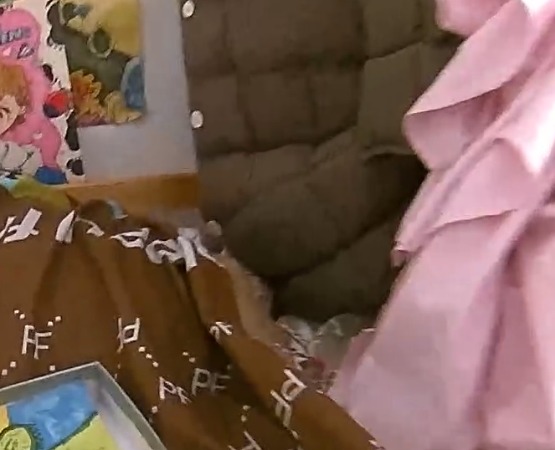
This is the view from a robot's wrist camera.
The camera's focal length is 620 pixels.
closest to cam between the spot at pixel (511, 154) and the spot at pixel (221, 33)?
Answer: The spot at pixel (511, 154)
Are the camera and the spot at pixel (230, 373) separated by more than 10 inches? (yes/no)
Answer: Yes
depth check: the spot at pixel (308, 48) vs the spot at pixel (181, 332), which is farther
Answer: The spot at pixel (308, 48)
